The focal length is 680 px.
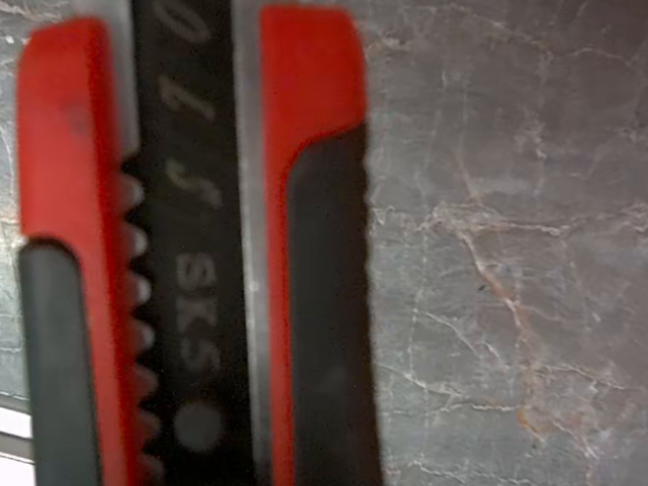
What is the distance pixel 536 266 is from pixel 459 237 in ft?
0.098

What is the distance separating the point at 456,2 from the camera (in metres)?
0.224

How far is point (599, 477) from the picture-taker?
28.5 centimetres

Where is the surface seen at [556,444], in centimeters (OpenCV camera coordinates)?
(8.4, 7.0, 27.7)

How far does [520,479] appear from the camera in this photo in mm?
280

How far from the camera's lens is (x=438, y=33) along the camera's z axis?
22.6cm

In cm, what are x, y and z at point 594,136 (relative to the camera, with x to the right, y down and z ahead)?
(8.8, -3.4, 24.5)

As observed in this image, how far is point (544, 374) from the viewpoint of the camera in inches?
10.53

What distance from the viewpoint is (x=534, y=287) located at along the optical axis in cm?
25.7

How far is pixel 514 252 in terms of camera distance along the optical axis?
252 millimetres

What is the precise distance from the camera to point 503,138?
240mm
